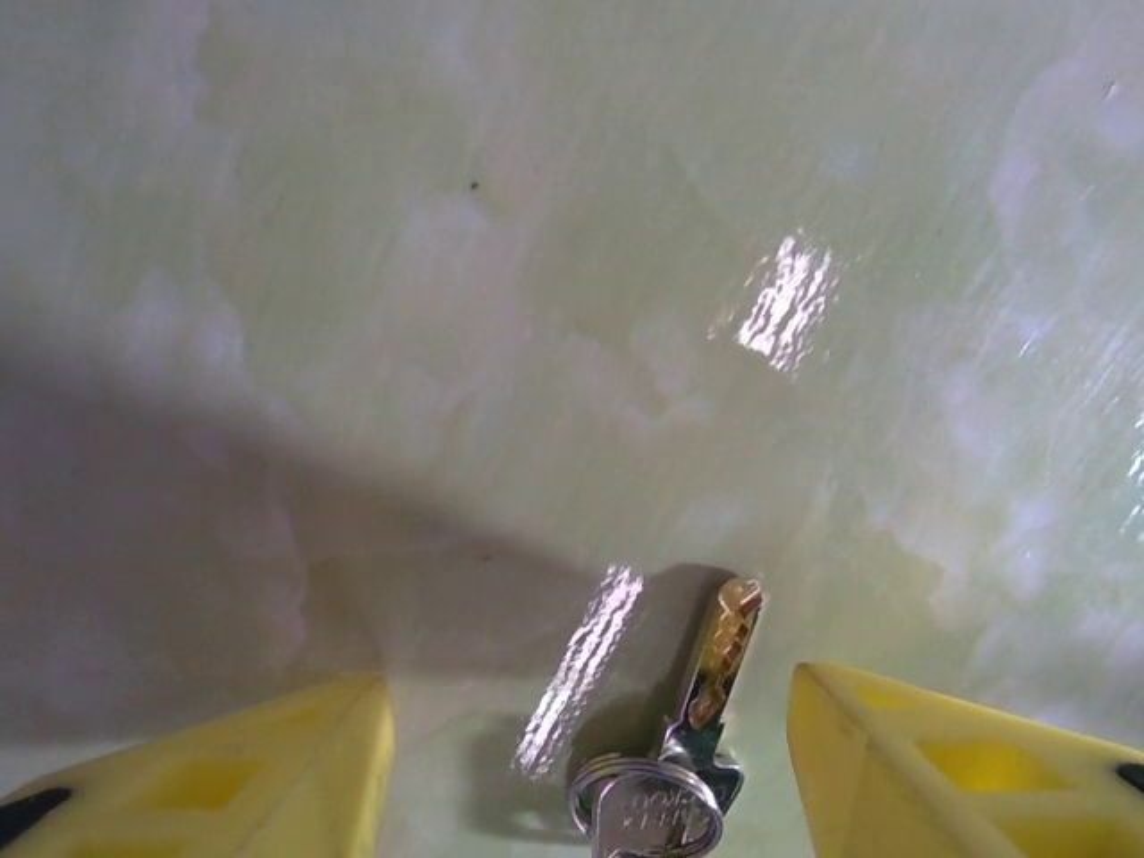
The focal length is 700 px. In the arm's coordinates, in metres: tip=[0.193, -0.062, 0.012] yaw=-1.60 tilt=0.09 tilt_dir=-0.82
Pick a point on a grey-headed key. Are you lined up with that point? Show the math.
Grey-headed key: pixel (692, 731)
Spot straight below the gripper: (586, 671)
Offset right in the picture: about 0.014 m
Offset up in the picture: about -0.010 m
Picture right, in the arm's axes = (cos(yaw), sin(yaw)) = (cos(-1.60), sin(-1.60)) = (-0.029, -1.000)
Picture up, in the arm's axes = (-sin(yaw), cos(yaw)) = (1.000, -0.029)
Move = offset right * picture right + offset up * picture up = 0.014 * (-0.029, -1.000) + (-0.010) * (1.000, -0.029) = (-0.010, -0.014) m
Goal = tip + move = (0.193, -0.062) + (-0.010, -0.014) = (0.183, -0.076) m
Length of the move = sqrt((-0.010)^2 + (-0.014)^2) = 0.017 m
Lined up (within 0.02 m)? 0.017 < 0.02, so yes
